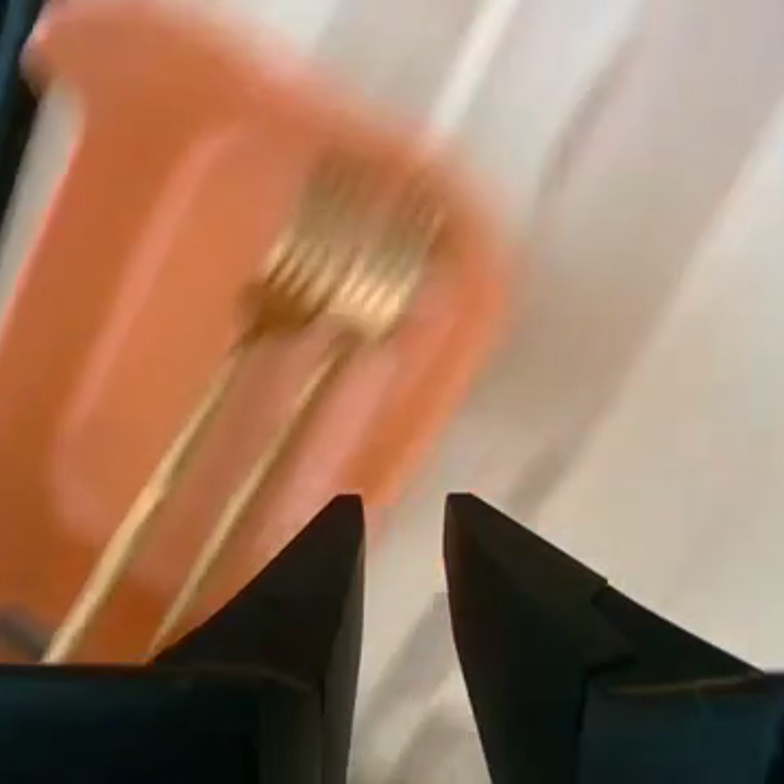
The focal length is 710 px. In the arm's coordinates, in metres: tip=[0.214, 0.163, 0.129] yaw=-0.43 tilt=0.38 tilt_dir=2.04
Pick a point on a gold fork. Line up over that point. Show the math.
Gold fork: pixel (369, 286)
Going straight down, the gripper lands at: (490, 410)
Gap right in the picture: about -0.041 m
Gap up in the picture: about 0.043 m
Picture right, in the arm's axes = (cos(yaw), sin(yaw)) = (cos(-0.43), sin(-0.43)) = (0.909, -0.417)
Picture up, in the arm's axes = (-sin(yaw), cos(yaw)) = (0.417, 0.909)
Move = gap right * picture right + gap up * picture up = -0.041 * (0.909, -0.417) + 0.043 * (0.417, 0.909) = (-0.019, 0.056) m
Goal = tip + move = (0.214, 0.163) + (-0.019, 0.056) = (0.195, 0.219) m
Distance to move = sqrt((-0.019)^2 + 0.056^2) = 0.059 m
Lined up before moving (within 0.02 m)? 0.059 >= 0.02, so no
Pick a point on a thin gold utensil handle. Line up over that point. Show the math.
Thin gold utensil handle: pixel (245, 497)
Going straight down, the gripper lands at: (490, 410)
Gap right in the picture: about -0.093 m
Gap up in the picture: about -0.037 m
Picture right, in the arm's axes = (cos(yaw), sin(yaw)) = (cos(-0.43), sin(-0.43)) = (0.909, -0.417)
Picture up, in the arm's axes = (-sin(yaw), cos(yaw)) = (0.417, 0.909)
Move = gap right * picture right + gap up * picture up = -0.093 * (0.909, -0.417) + (-0.037) * (0.417, 0.909) = (-0.100, 0.005) m
Goal = tip + move = (0.214, 0.163) + (-0.100, 0.005) = (0.114, 0.168) m
Distance to move = sqrt((-0.100)^2 + 0.005^2) = 0.100 m
Lined up before moving (within 0.02 m)? 0.100 >= 0.02, so no
